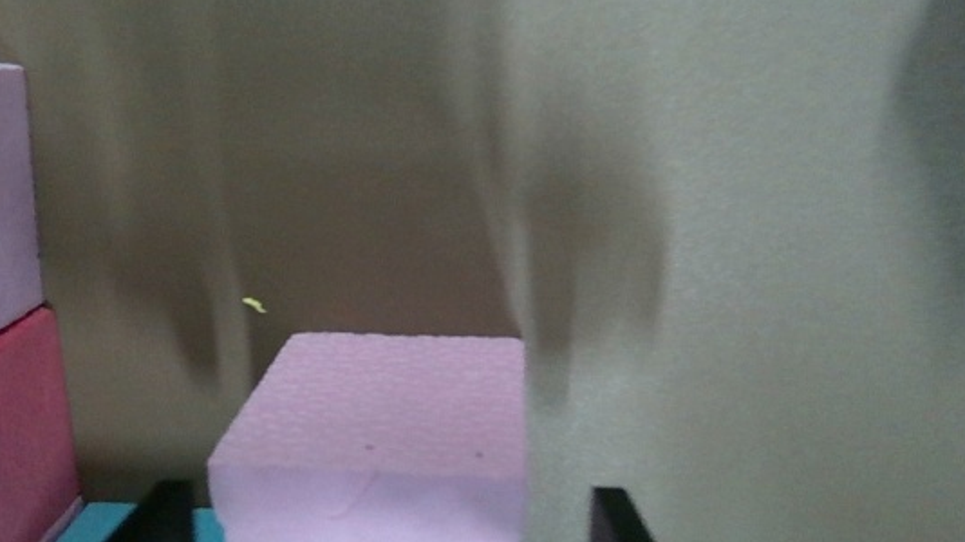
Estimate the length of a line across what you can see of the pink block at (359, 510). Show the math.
True size ≈ 5.5 cm
Edges: (217, 510), (523, 510)
Apparent size = 523 − 217 = 306 px
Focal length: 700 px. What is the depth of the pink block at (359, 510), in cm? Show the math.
Distance from the camera = focal length × true size / apparent size = 700 × 5.5 / 306 = 12.6 cm
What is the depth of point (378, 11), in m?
0.153
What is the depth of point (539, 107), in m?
0.157
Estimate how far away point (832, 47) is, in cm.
14.7
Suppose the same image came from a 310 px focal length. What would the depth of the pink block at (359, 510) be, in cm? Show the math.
Distance from the camera = focal length × true size / apparent size = 310 × 5.5 / 306 = 5.6 cm
